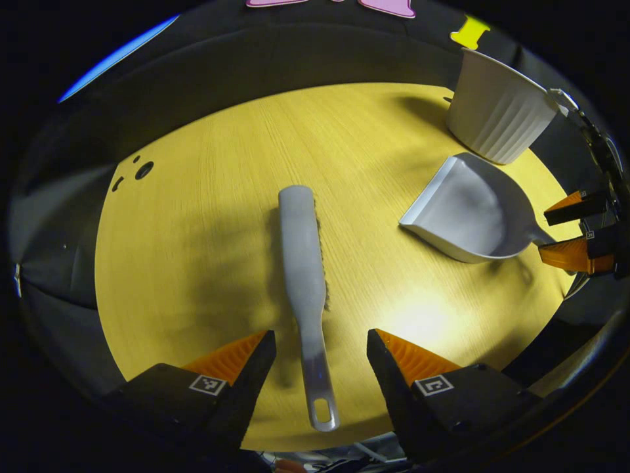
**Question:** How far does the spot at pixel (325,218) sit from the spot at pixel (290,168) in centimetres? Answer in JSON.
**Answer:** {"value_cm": 10.8}

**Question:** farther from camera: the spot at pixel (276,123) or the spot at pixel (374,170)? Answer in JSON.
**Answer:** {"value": "spot at pixel (276,123)"}

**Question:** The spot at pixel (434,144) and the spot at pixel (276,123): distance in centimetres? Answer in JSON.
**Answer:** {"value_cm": 30.1}

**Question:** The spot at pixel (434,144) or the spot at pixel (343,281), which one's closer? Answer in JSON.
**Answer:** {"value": "spot at pixel (343,281)"}

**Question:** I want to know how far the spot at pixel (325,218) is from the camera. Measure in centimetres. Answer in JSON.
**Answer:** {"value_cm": 26.0}

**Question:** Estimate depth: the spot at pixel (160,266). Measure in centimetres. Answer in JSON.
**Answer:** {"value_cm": 24.0}

